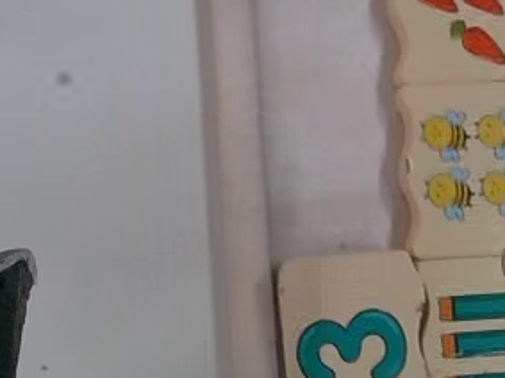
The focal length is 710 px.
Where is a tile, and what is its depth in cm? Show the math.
Pixel: (470, 180)
Endpoints: (465, 85), (474, 256)
Apparent size = √((474 - 465)² + (256 - 85)²) = 171 px
Real size ≈ 3.4 cm
Distance from the camera = focal length · real size / apparent size = 710 · 3.4 / 171 = 14.1 cm
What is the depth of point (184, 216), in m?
0.140
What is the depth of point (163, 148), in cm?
14.1
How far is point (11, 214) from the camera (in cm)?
13.7
